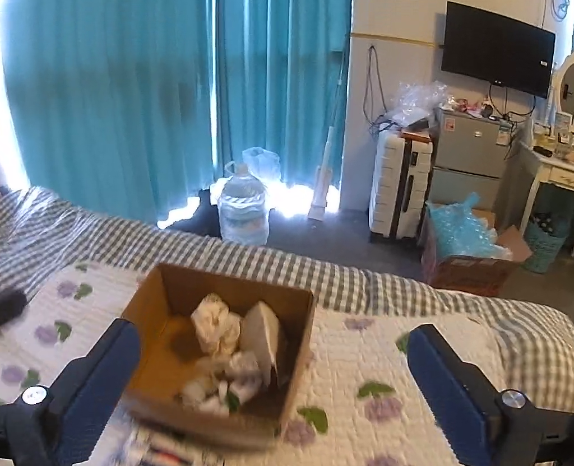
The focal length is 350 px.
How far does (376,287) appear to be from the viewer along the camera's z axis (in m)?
0.59

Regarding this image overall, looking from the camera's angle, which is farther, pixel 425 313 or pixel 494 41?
pixel 494 41

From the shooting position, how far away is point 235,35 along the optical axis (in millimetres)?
1985

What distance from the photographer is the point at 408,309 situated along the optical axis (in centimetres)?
54.1

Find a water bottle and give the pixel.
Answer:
(242, 209)

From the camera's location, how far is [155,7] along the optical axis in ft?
4.66

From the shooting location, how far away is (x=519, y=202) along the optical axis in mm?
1694

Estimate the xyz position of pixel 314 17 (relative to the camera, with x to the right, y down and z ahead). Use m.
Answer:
(0.184, -1.346, 1.854)

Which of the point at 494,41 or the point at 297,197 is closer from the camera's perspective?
the point at 494,41

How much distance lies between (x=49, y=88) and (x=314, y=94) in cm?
159.0

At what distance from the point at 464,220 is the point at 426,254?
317 mm

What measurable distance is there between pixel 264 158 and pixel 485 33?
1563 mm

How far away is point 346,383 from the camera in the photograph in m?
0.44

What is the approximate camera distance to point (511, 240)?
1.48m

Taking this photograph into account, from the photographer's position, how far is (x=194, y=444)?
0.36 m

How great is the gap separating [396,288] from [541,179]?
1.51 m

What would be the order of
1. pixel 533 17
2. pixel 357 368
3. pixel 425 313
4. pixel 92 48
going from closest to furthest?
1. pixel 357 368
2. pixel 425 313
3. pixel 92 48
4. pixel 533 17

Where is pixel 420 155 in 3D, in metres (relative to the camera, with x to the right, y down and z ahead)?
(0.683, -0.389, 1.642)
